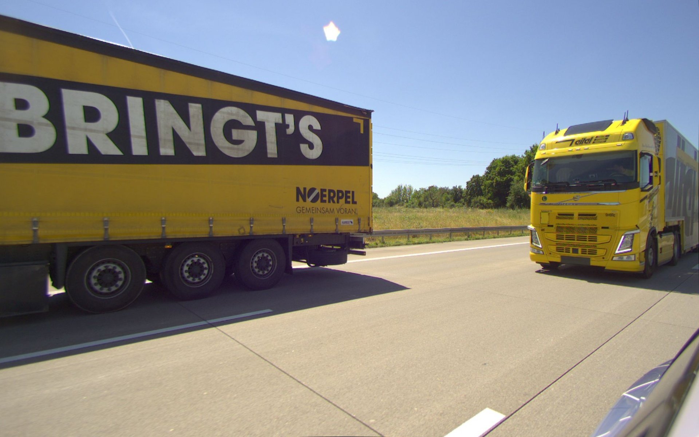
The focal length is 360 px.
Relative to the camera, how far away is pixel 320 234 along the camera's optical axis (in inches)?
332

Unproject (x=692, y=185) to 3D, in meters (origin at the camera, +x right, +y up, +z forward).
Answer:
(11.91, 0.94, 12.35)

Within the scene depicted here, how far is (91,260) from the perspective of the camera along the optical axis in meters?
6.04

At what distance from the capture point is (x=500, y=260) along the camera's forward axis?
11.6m

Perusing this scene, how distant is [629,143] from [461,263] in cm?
502

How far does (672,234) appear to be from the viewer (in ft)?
33.2

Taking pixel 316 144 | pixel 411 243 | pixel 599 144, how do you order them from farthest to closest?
pixel 411 243, pixel 599 144, pixel 316 144

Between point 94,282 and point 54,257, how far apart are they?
0.66 meters

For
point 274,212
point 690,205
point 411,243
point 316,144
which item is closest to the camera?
point 274,212

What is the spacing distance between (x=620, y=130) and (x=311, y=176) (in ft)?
24.2

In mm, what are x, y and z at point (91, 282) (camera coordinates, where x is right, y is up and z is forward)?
(-4230, -1088, 6029)

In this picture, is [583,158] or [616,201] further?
[583,158]

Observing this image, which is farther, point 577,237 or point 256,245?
point 577,237

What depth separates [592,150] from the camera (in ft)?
28.8

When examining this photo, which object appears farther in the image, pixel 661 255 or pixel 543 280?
pixel 661 255

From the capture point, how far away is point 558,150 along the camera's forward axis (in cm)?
943

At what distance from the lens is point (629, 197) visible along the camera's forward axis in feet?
26.9

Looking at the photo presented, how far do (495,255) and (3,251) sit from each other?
1314cm

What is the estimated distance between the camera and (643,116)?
347 inches

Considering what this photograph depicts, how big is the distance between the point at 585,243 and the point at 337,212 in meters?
6.17

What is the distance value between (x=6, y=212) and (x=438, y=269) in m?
8.68

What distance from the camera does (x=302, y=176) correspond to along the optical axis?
7.75 m

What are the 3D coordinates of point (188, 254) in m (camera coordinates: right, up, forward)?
(-2.88, -0.72, 6.67)
